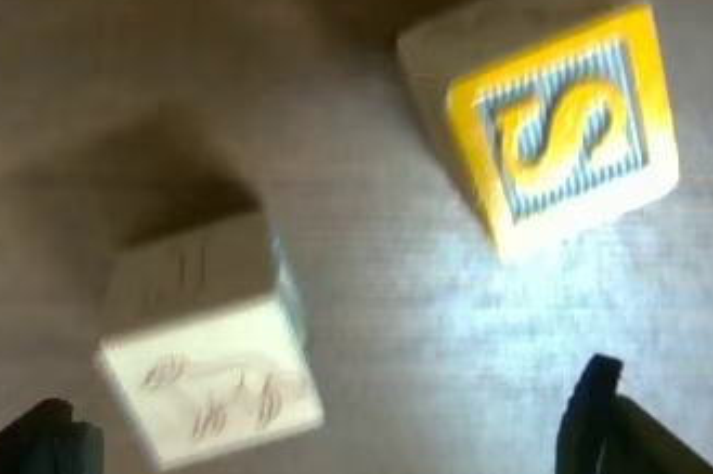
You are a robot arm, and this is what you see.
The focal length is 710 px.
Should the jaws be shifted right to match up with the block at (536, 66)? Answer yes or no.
Yes
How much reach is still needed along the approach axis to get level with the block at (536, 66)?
Looks like 2.3 centimetres.
